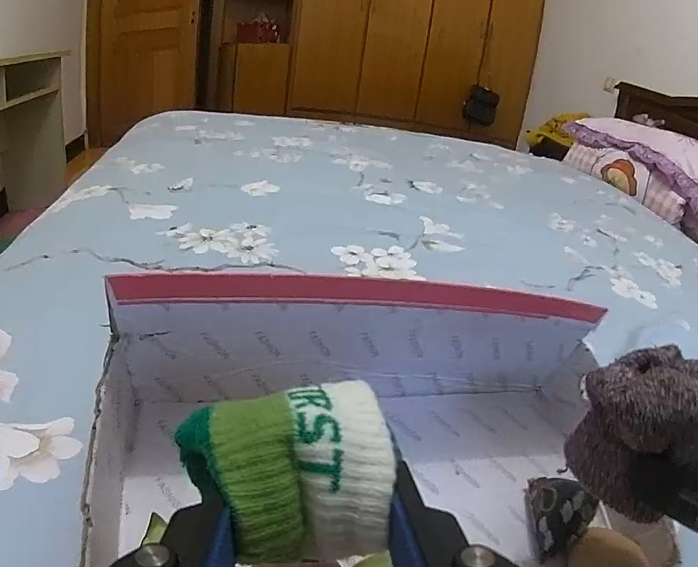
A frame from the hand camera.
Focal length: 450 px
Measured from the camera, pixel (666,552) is 0.159 meters away.
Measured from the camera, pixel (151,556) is 0.066 meters away.
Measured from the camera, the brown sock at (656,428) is 0.124 meters away.
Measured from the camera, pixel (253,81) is 2.602 meters away.
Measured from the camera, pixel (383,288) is 0.209 meters away.
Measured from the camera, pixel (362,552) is 0.100 meters away.
